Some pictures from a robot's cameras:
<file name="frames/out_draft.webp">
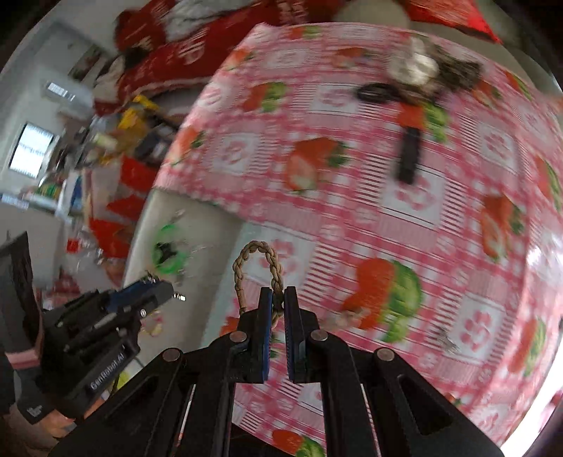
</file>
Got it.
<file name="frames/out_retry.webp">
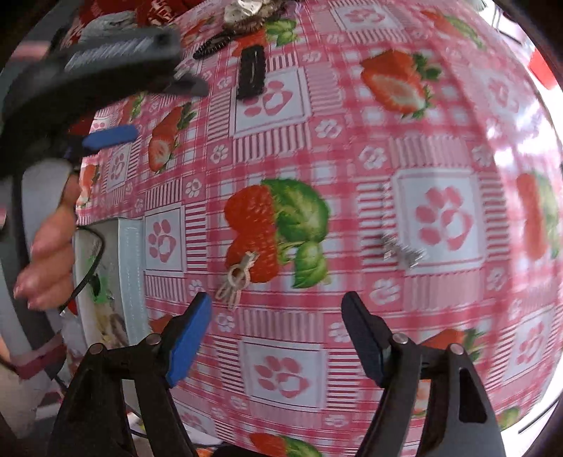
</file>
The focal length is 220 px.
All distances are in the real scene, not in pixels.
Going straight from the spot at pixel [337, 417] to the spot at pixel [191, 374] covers 159 mm.
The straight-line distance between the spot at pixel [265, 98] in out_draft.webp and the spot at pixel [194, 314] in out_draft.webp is 362 mm.
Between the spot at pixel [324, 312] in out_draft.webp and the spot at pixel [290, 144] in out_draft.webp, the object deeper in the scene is the spot at pixel [290, 144] in out_draft.webp.
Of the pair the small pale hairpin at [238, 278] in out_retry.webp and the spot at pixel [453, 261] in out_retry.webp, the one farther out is the small pale hairpin at [238, 278] in out_retry.webp.
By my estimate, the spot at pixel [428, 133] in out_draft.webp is 202 mm from the camera.
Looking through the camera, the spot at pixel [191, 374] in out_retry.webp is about 194 mm away.
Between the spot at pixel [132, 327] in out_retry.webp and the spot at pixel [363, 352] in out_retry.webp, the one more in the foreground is the spot at pixel [363, 352] in out_retry.webp.
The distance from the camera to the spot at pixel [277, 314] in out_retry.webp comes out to 159 mm.
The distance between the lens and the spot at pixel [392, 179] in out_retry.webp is 132 mm.
